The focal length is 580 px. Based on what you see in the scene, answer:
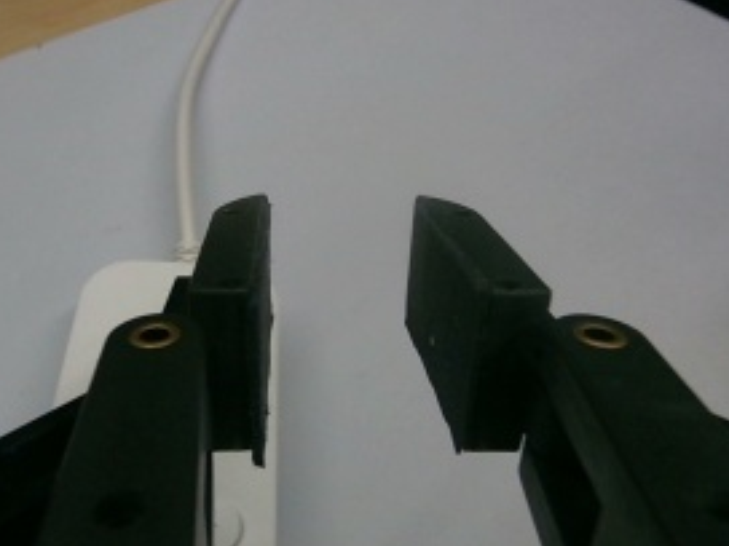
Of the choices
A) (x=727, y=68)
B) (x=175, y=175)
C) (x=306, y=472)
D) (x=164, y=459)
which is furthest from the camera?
(x=727, y=68)

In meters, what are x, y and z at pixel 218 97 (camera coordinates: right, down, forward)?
(-0.078, -0.093, 0.301)

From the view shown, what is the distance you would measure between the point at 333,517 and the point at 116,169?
0.178 meters

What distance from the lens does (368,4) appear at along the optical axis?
0.381 metres

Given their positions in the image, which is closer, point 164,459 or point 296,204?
point 164,459

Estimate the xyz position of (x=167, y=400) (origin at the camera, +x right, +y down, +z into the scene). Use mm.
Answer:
(-22, 14, 63)

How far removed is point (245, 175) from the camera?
10.71 inches

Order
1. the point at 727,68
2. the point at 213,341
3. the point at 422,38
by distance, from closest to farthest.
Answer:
the point at 213,341, the point at 422,38, the point at 727,68

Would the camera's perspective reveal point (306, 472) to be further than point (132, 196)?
No

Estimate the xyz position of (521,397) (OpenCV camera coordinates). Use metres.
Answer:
(0.022, 0.018, 0.086)

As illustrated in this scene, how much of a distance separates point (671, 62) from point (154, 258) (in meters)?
0.354

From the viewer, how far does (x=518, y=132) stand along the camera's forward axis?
32.7 cm

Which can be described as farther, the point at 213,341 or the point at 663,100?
the point at 663,100

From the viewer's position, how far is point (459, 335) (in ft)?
0.292

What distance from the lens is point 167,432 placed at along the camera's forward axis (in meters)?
0.059

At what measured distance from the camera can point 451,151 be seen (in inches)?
12.15

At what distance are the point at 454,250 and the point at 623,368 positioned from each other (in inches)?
1.13

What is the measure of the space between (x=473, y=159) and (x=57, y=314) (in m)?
0.211

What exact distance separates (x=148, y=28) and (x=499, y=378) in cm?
32.2

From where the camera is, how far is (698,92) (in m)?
0.382

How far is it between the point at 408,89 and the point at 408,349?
0.167 m

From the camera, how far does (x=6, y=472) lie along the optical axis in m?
0.062

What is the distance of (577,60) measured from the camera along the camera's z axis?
382 mm
